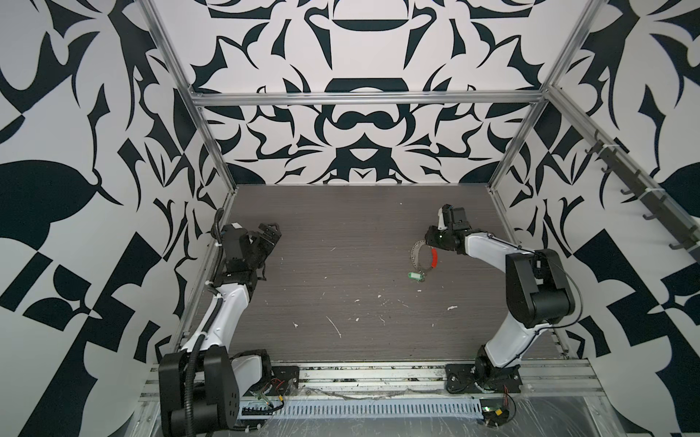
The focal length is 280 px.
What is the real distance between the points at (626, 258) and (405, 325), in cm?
58.6
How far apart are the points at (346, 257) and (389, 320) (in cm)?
26.2
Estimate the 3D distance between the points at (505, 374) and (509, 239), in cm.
56.1
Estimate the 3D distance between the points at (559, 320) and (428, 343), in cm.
40.3
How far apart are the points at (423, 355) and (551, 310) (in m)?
0.417
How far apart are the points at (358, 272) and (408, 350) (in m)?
0.288
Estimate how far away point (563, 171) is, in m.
0.878
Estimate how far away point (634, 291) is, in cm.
65.4
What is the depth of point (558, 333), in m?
0.878
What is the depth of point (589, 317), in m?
0.775
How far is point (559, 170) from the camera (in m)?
0.892
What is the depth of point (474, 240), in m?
0.682
